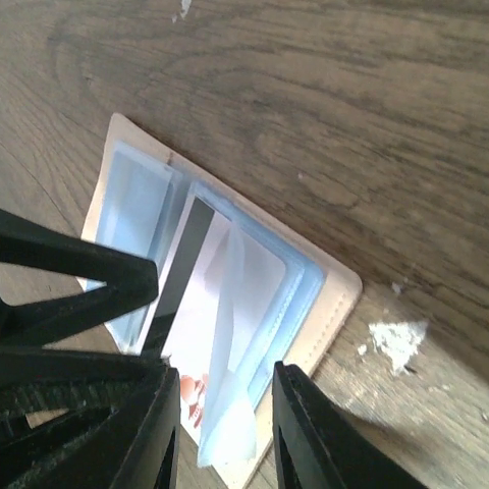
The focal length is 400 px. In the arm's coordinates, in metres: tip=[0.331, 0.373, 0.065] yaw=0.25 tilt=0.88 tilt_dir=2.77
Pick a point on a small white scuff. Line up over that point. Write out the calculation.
Small white scuff: at (398, 340)
Where the gripper would land: (322, 355)
Gap right in the picture ~ 0.023 m
Gap up in the picture ~ 0.008 m
Picture right, in the arm's axes = (cos(yaw), sin(yaw)) = (cos(0.25), sin(0.25)) = (0.969, 0.247)
Picture up, in the arm's axes = (-sin(yaw), cos(yaw)) = (-0.247, 0.969)
Move = gap right * picture right + gap up * picture up = 0.023 * (0.969, 0.247) + 0.008 * (-0.247, 0.969) = (0.020, 0.013) m
Goal = tip + move = (0.331, 0.373) + (0.020, 0.013) = (0.351, 0.386) m
Distance to move = sqrt(0.020**2 + 0.013**2) = 0.024 m
Lined up before moving (within 0.02 m)? 0.024 >= 0.02, so no
